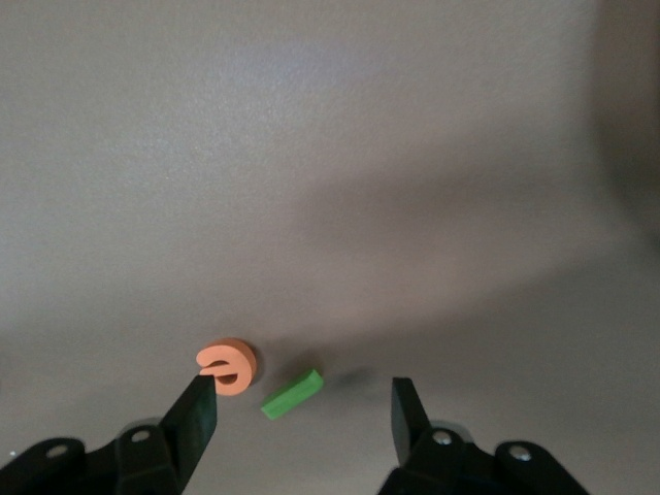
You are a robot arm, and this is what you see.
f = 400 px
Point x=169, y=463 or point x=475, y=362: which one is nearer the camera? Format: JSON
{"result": "point x=169, y=463"}

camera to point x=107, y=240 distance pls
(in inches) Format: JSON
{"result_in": 7.1}

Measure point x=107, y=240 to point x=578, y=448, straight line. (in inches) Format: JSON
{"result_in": 9.0}

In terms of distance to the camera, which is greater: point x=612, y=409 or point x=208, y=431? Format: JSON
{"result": "point x=612, y=409"}

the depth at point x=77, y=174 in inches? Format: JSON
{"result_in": 6.9}

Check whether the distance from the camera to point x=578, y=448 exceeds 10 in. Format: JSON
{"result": false}

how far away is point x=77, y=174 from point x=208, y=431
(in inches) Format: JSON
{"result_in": 4.9}

